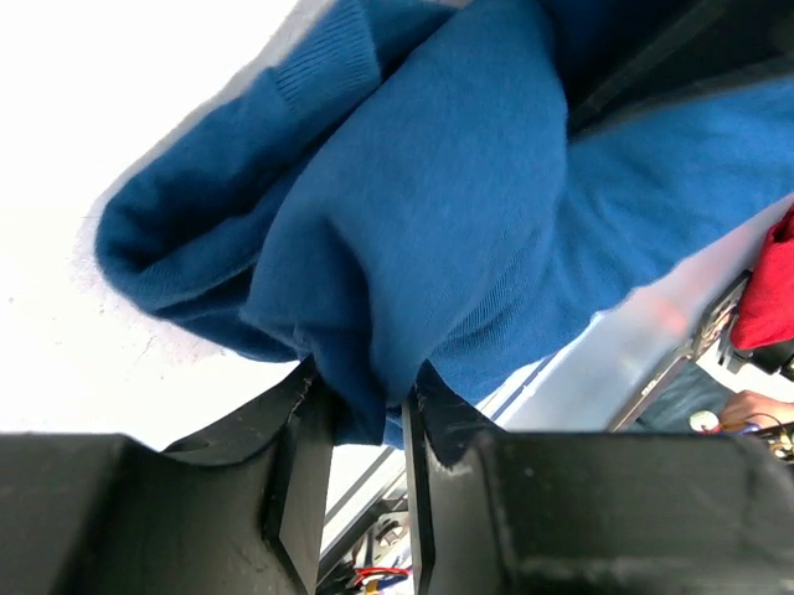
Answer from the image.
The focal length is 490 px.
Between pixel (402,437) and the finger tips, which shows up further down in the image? pixel (402,437)
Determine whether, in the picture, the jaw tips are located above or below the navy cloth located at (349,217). below
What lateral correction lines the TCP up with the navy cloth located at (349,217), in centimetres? left by 0.2 centimetres
